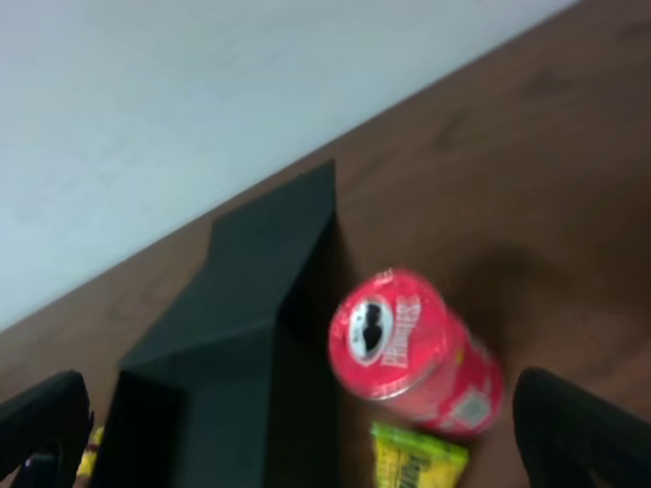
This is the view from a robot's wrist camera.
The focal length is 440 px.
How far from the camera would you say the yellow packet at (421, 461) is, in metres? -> 0.255 metres or so.
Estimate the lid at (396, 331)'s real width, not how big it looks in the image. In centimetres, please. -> Around 6.9 centimetres, I'd say.
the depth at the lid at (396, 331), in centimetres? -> Roughly 22.9 centimetres from the viewpoint.
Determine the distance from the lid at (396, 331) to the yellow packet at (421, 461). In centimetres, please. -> Estimated: 8.8 centimetres.
